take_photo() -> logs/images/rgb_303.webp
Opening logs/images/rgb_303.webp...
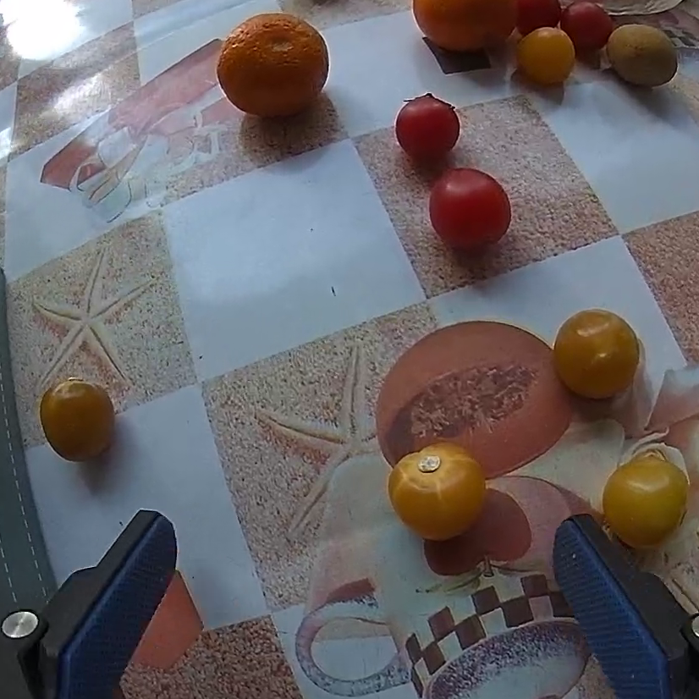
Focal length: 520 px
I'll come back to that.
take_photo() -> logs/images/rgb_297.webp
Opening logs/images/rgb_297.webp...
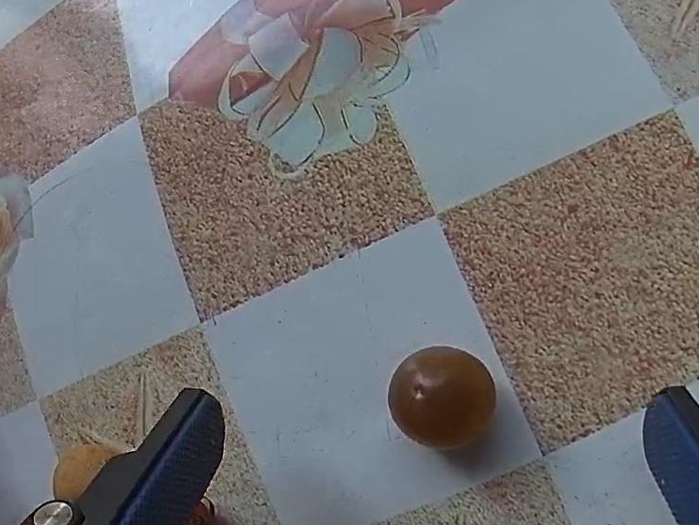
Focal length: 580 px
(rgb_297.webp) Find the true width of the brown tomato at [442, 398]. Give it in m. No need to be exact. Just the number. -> 0.02
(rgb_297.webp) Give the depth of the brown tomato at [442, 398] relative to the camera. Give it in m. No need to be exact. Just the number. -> 0.11
